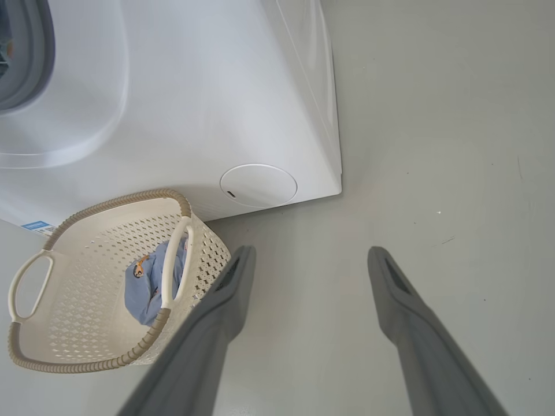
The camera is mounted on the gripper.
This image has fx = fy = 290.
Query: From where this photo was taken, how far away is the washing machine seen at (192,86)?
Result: 26.1 cm
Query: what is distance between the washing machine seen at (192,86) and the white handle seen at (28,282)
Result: 41.7 cm
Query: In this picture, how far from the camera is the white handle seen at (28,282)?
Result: 44.6 cm
